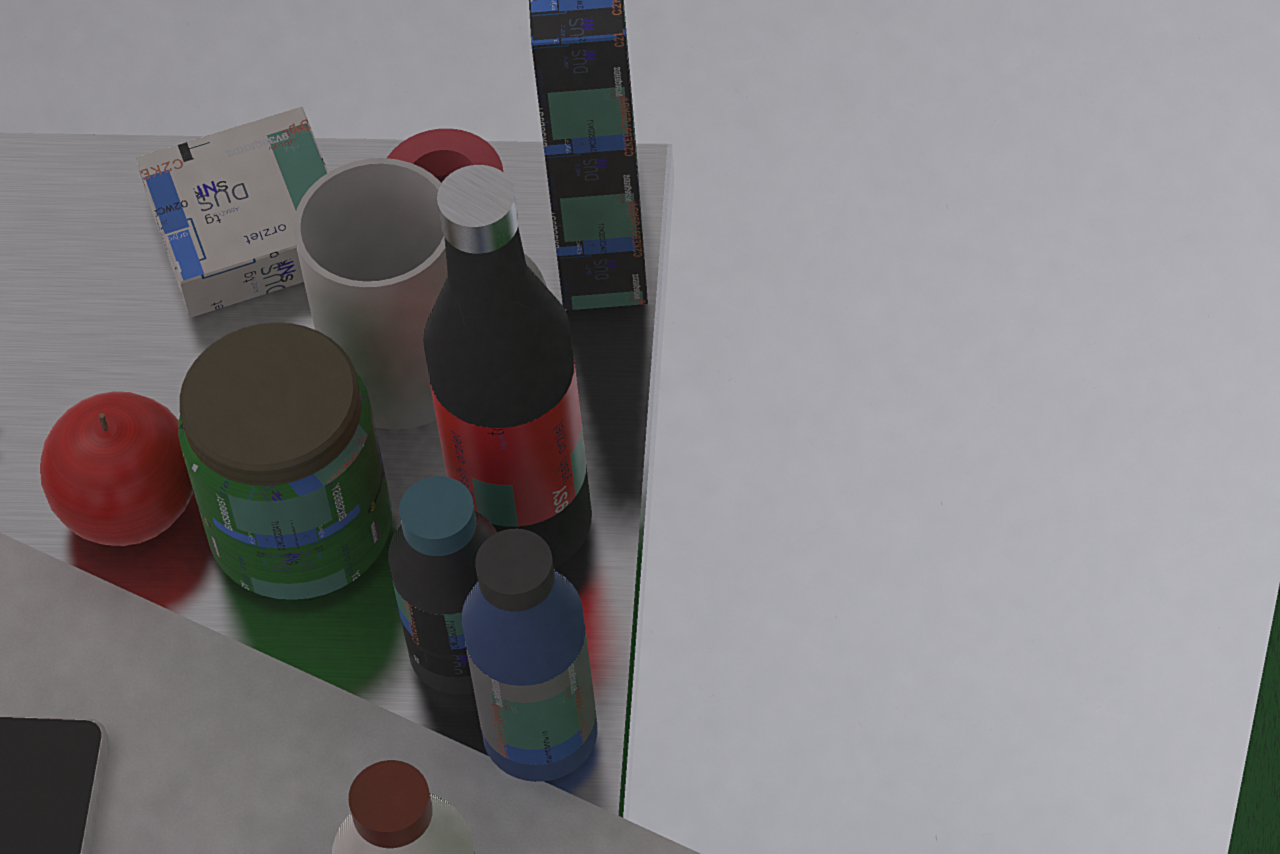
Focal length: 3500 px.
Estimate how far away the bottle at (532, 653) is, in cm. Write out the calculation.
Real span ≈ 4.7 cm
Opposite edges: (469, 663), (587, 646)
Span in the image = sqrt((587 - 469)^2 + (663 - 646)^2) = 119 px
Depth = focal length * real span / span in the image = 3500 * 4.7 / 119 = 138.2 cm
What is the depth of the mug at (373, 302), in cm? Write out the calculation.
Real span ≈ 12.4 cm
Opposite edges: (364, 160), (382, 427)
Span in the image = sqrt((382 - 364)^2 + (427 - 160)^2) = 268 px
Depth = focal length * real span / span in the image = 3500 * 12.4 / 268 = 161.9 cm
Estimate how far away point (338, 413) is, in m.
1.445
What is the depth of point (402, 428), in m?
1.565
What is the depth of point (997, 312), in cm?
265.1
